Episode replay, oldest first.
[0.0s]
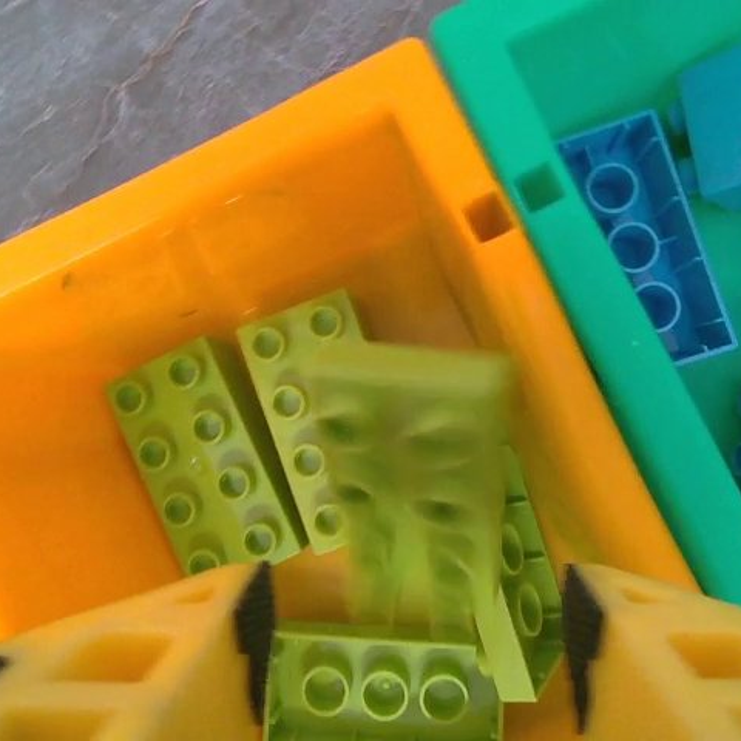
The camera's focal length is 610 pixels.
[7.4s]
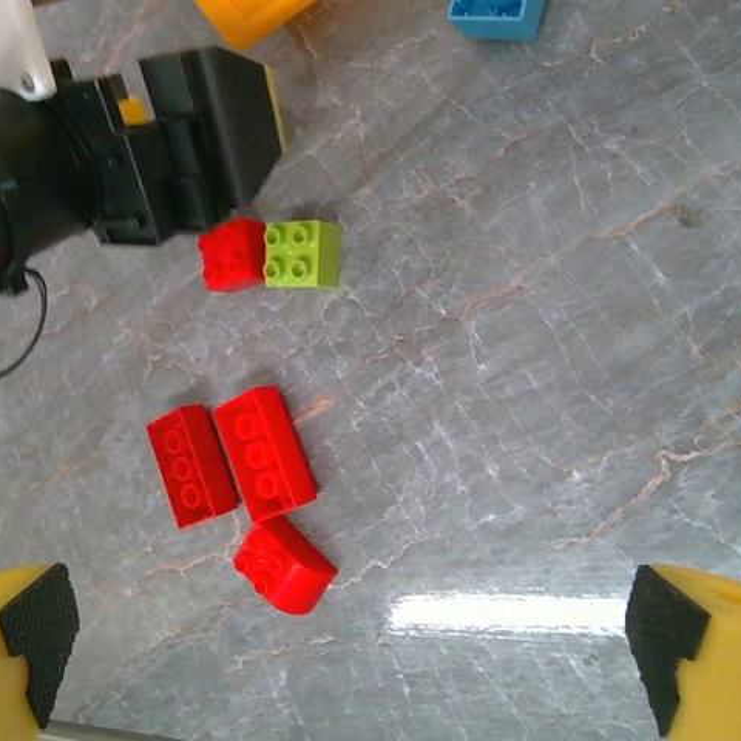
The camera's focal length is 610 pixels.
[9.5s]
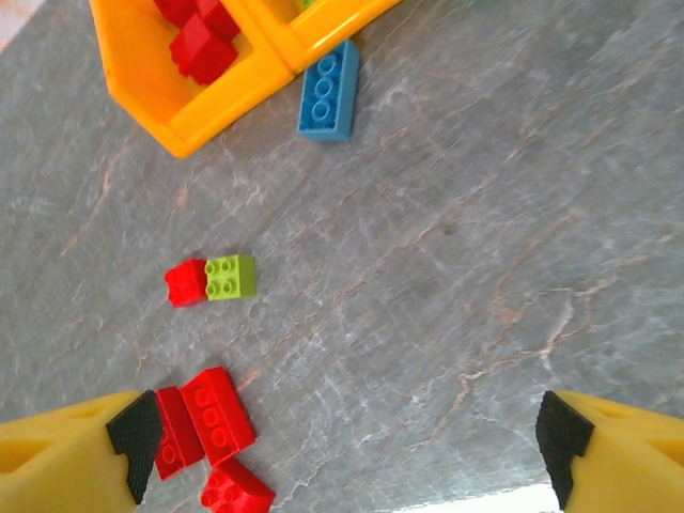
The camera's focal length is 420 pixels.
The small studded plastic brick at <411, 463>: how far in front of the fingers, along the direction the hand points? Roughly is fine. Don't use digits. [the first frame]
One inch
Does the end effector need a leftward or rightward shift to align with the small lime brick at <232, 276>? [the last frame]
Left
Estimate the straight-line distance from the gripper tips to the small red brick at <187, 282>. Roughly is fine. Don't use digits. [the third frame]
Eleven inches
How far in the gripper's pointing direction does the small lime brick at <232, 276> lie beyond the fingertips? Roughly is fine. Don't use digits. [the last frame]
Eight inches
